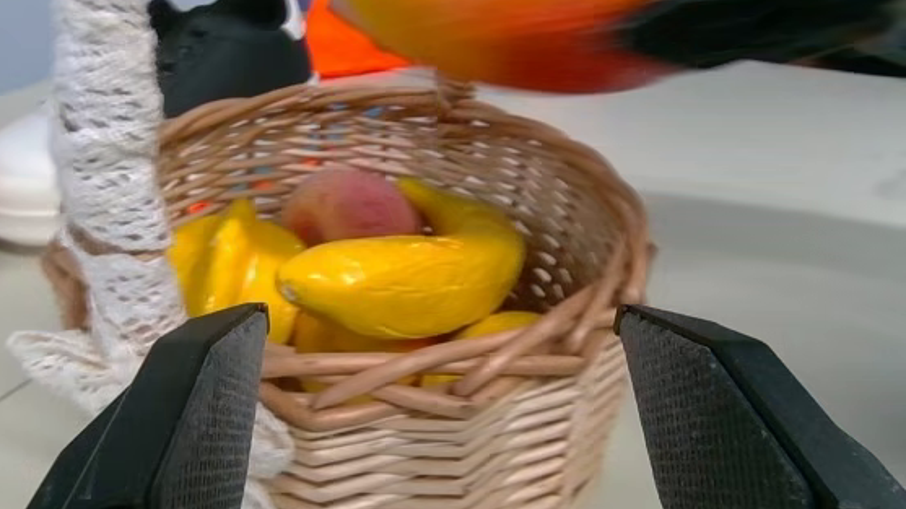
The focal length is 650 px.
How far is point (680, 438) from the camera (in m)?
0.084
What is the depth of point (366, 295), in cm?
19.1
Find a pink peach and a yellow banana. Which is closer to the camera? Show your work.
Pink peach: at (348, 200), depth: about 27.4 cm
Yellow banana: at (400, 283), depth: about 19.8 cm
Depths: 19.8 < 27.4
Answer: yellow banana
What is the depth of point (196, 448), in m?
0.071
